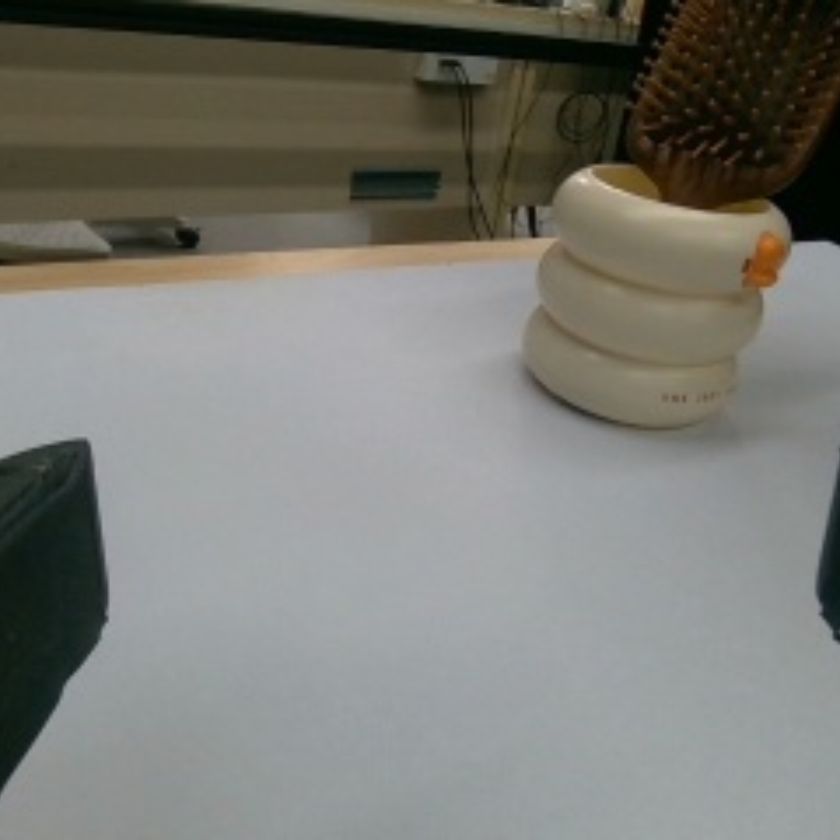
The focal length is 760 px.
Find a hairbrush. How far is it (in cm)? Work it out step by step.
Position in the image: (740, 85)
Opposite edges: (655, 41), (824, 126)
Span in the image = √((824 − 655)² + (126 − 41)²) = 189 px
Physical span ≈ 8.1 cm
Depth = focal length × physical span ÷ span in the image = 760 × 8.1 ÷ 189 = 32.6 cm
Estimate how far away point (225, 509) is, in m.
0.27
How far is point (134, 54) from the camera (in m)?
1.27
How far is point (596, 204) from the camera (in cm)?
31.6
